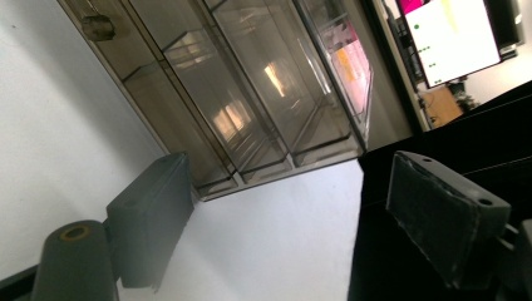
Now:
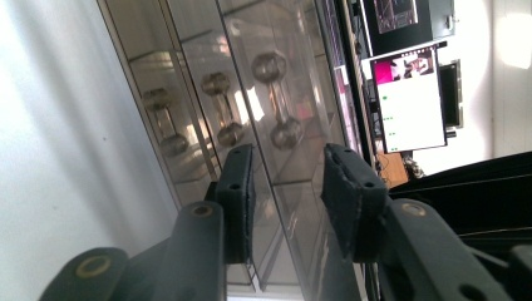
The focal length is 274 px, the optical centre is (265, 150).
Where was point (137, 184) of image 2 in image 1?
[73, 80]
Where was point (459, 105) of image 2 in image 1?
[517, 20]
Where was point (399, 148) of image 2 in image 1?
[444, 79]
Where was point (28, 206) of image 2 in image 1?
out of view
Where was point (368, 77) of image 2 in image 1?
[393, 8]
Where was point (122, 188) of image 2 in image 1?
[51, 80]
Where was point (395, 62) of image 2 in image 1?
out of view
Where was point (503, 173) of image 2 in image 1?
out of view
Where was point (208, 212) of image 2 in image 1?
on the gripper
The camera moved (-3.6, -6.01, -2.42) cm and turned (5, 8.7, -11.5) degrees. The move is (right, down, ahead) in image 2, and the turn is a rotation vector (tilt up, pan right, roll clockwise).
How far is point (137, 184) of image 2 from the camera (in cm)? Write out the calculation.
In image 1: (73, 80)
Lens distortion: small
With the camera's turn undone = (73, 80) rotated by (-5, -8.7, 11.5) degrees = (28, 53)
Disparity in y = 53 - 184 = -131 px
Pixels from centre = 53 - 150 = -97 px
Depth = (focal length × move down - pixels from centre × move ahead) / disparity = (274 × (-6.01) - (-97) × (-2.42)) / (-131) = (-1646.74 - 234.74) / (-131) = -1881.48 / (-131) = 14.4 cm
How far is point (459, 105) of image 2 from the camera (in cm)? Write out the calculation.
In image 1: (517, 20)
Lens distortion: small
With the camera's turn undone = (517, 20) rotated by (-5, -8.7, 11.5) degrees = (459, 102)
Disparity in y = 102 - 105 = -3 px, too small to triangulate
Depth ≈ 312.7 cm
